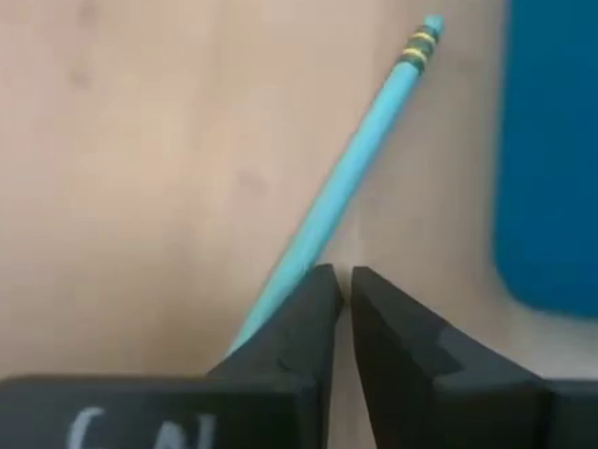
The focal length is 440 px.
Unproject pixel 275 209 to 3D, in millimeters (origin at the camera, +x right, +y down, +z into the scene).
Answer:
(-5, -3, 94)

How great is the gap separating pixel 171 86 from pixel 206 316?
0.156ft

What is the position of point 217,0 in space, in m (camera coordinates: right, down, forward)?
(-0.018, -0.049, 0.094)

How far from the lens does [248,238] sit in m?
0.092

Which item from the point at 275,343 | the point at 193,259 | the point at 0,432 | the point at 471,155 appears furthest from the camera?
the point at 471,155

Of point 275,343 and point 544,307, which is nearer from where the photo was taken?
point 275,343

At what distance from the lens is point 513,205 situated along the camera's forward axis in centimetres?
11.4

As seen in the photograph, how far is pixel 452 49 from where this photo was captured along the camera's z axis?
112 mm

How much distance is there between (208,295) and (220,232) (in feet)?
0.042

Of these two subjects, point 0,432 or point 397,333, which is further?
point 397,333

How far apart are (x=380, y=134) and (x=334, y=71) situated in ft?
0.059

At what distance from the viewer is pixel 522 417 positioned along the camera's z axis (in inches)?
1.52

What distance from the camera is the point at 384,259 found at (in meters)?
0.102

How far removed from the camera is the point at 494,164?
0.114 meters

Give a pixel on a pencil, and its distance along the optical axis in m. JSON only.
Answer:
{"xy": [349, 170], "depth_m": 0.099}

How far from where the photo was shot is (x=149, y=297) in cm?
8.4

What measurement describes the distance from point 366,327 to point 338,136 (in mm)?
43

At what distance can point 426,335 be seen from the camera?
70 millimetres
